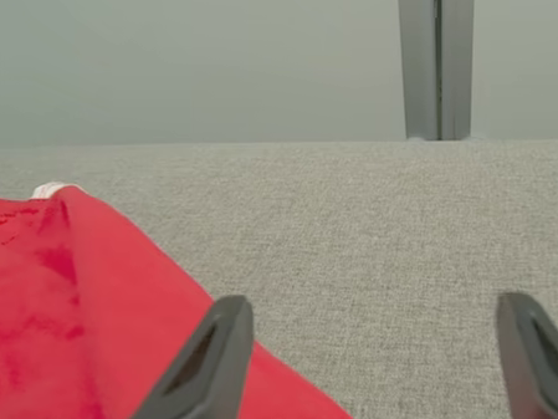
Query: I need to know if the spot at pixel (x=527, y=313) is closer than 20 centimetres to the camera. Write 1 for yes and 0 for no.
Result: 1
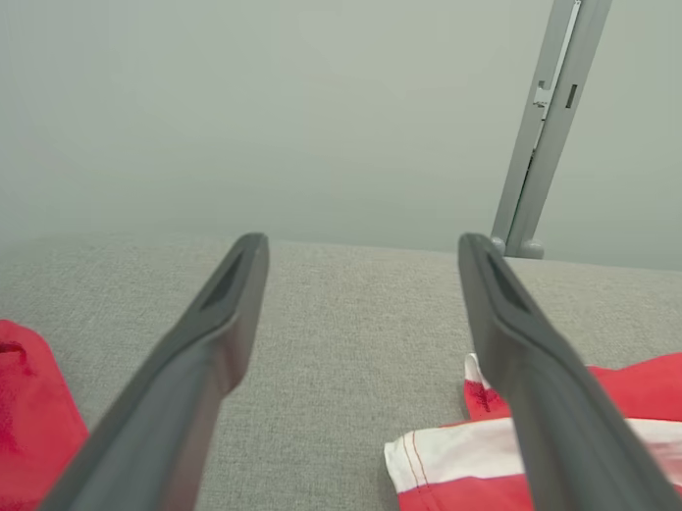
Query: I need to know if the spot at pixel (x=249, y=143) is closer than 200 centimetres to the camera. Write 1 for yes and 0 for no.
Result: 1
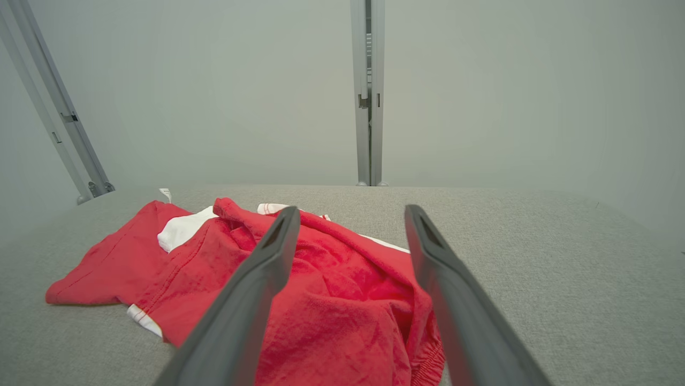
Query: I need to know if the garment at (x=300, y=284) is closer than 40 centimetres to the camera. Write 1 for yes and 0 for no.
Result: 1
